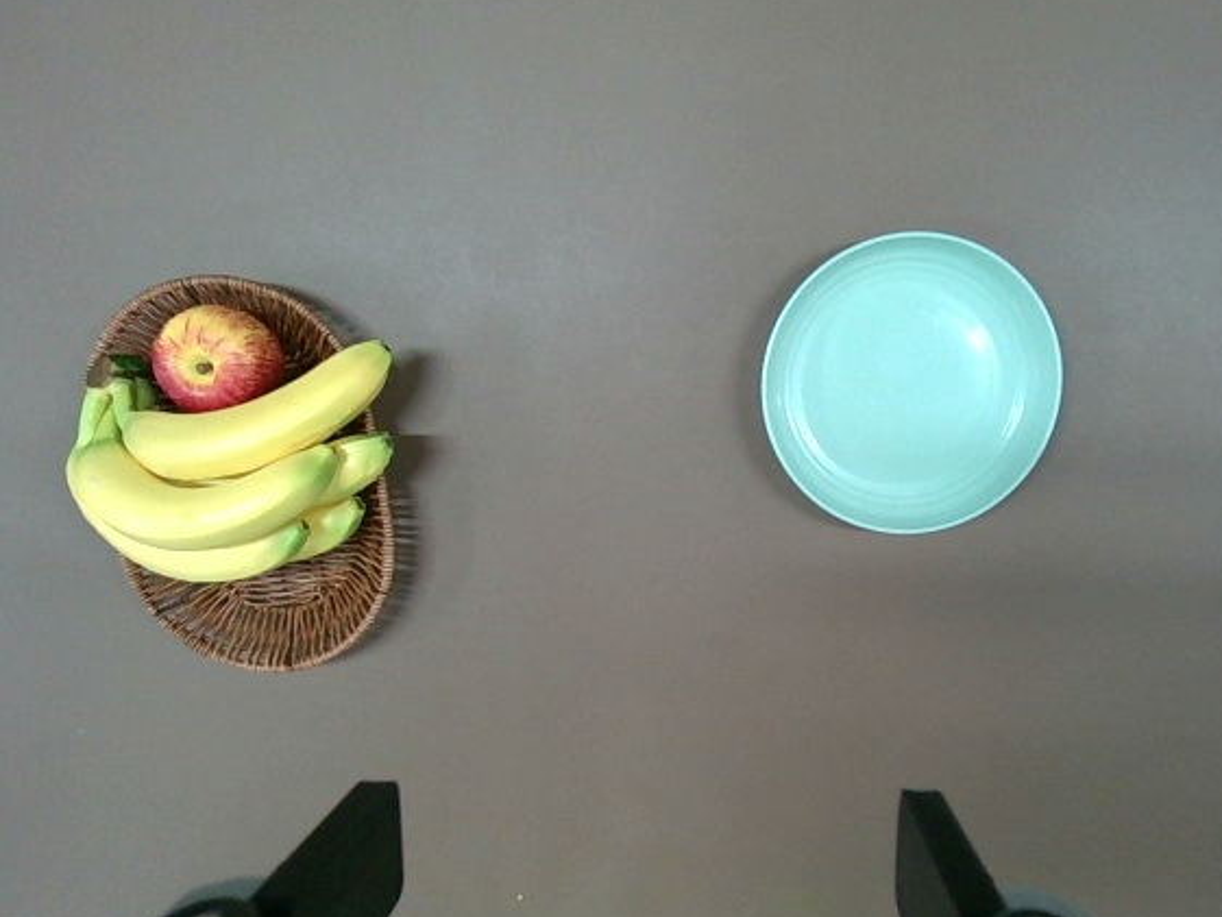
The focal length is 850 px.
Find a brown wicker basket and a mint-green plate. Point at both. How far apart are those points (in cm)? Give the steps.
Brown wicker basket: pixel (284, 619), depth ≈ 62.6 cm
Mint-green plate: pixel (911, 356), depth ≈ 57.4 cm
Offset in the image plane ≈ 49.0 cm
Depth offset = 62.6 - 57.4 = 5.2 cm
Distance = √(offset in the image plane² + depth offset²) = √(49.0² + 5.2²) = 49.3 cm
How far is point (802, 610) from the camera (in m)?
0.62
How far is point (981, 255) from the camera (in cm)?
54.2
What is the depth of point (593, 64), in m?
0.55
